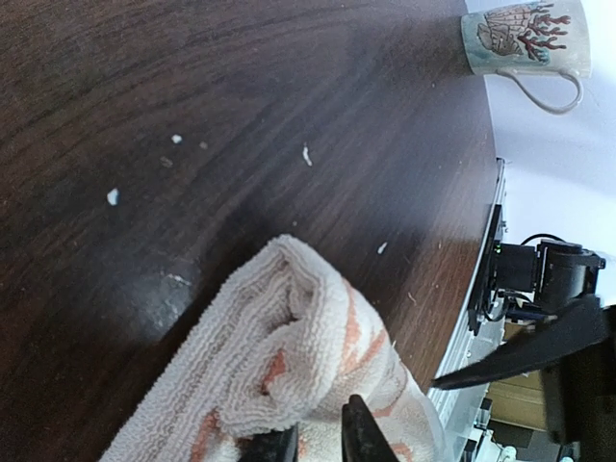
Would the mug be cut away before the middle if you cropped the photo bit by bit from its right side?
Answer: Yes.
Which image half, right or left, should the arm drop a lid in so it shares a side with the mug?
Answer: Right.
